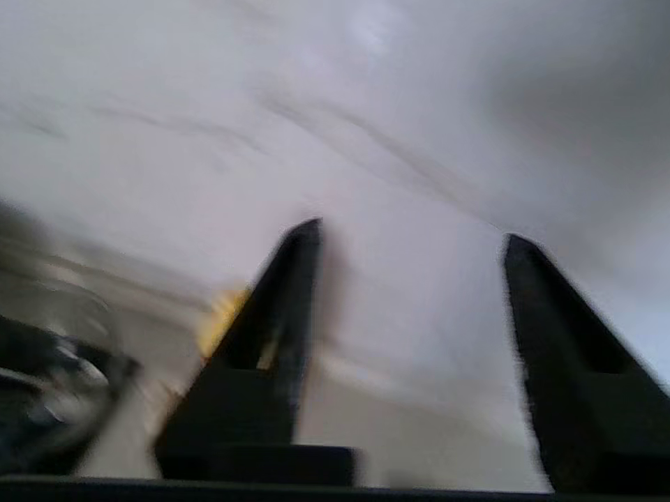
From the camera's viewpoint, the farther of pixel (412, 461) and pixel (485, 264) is pixel (412, 461).
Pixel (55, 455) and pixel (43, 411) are five centimetres apart.
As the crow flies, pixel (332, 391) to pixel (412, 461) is twelve centimetres.
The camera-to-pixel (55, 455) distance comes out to forty-six centimetres.
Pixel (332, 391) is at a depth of fifty-two centimetres.
